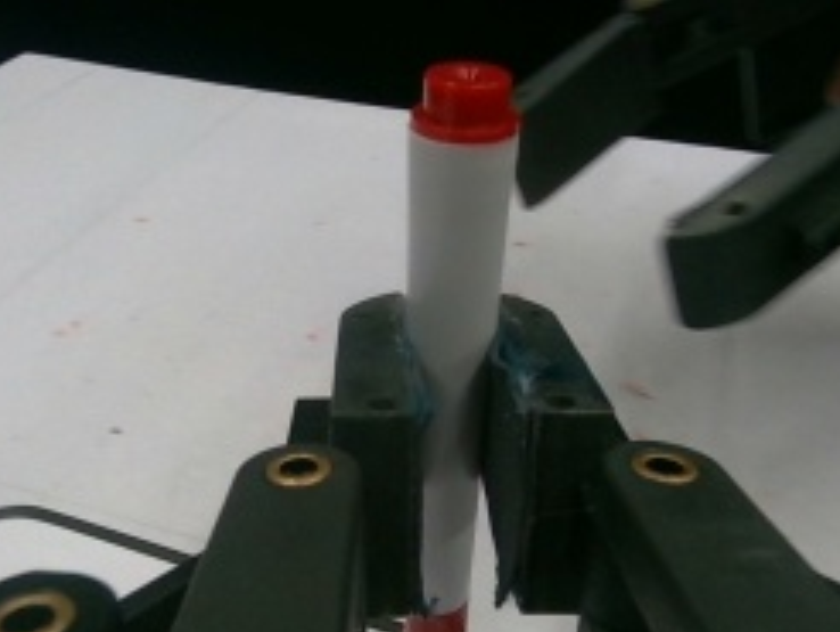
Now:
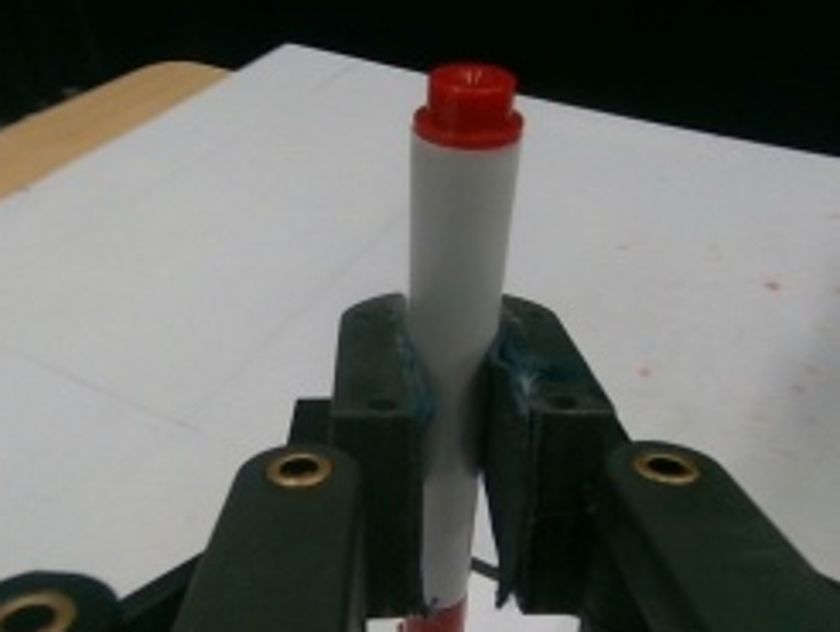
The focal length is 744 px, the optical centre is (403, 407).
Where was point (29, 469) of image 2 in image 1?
out of view
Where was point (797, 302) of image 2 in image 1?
hidden
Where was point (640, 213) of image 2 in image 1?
[344, 191]
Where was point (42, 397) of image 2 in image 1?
out of view
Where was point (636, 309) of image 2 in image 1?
[319, 279]
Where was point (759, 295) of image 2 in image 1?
hidden
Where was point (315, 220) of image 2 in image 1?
[16, 224]
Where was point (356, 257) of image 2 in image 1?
[51, 256]
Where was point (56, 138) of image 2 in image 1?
out of view
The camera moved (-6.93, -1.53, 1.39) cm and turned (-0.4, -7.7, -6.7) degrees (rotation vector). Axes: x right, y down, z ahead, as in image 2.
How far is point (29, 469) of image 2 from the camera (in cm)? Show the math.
Match in image 1: out of view, so can't triangulate
Depth by eye ≈ 19.8 cm
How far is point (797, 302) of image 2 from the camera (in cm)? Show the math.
Match in image 1: hidden, so can't triangulate
Depth by eye ≈ 26.1 cm
